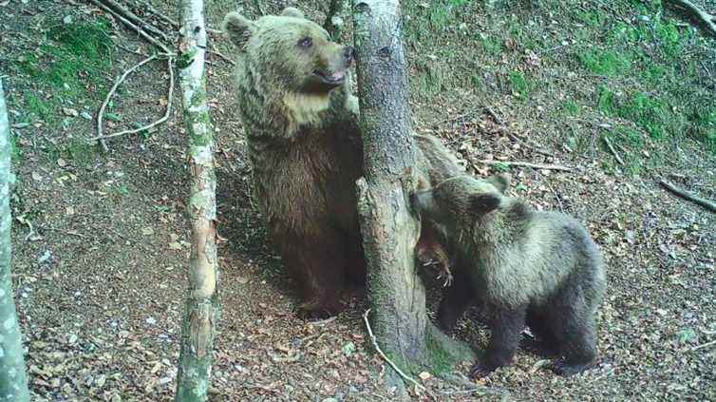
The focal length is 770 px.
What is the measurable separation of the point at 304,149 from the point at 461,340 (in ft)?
8.04

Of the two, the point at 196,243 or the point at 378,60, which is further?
the point at 378,60

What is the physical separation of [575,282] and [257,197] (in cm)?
324

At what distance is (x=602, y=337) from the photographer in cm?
782

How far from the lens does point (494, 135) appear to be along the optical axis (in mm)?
10594

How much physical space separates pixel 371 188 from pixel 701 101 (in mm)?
7533

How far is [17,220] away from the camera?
23.6 ft

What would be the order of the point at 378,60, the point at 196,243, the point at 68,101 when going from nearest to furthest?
the point at 196,243 → the point at 378,60 → the point at 68,101

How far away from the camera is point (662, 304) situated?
841 cm

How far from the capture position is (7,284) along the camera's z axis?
13.6 ft

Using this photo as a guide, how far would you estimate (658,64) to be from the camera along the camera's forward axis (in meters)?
12.2

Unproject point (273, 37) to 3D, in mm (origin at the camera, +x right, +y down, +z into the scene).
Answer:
(-802, -1541, 7227)

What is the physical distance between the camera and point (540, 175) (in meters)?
10.2

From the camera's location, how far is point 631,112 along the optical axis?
11.4 meters

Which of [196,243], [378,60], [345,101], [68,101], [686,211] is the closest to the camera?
[196,243]

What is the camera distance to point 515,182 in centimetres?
1002

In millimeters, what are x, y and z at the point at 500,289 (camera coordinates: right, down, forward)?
(1297, 802, 6953)

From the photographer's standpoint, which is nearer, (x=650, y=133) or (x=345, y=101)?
(x=345, y=101)

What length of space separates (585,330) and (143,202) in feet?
15.3

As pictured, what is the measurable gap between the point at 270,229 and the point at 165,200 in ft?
4.25

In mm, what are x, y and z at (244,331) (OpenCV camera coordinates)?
(-1064, 1219, 7180)

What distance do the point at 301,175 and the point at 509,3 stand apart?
6129 mm

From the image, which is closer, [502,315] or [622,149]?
[502,315]
